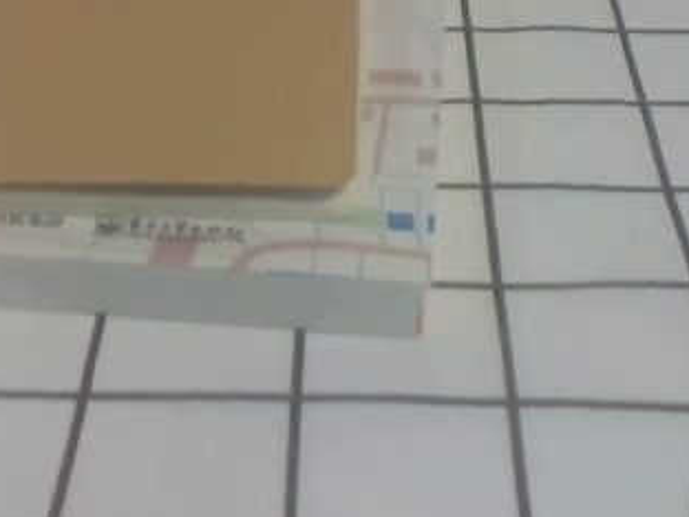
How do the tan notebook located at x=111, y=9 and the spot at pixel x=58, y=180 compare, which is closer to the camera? The spot at pixel x=58, y=180.
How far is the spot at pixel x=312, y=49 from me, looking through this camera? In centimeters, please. 35.9 cm.
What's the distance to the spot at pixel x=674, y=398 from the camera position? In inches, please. 12.0 in.
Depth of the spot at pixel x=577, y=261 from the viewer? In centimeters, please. 33.9 cm.
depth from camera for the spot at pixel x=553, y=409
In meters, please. 0.301 m.
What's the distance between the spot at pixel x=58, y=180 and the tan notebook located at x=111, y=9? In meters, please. 0.077 m.
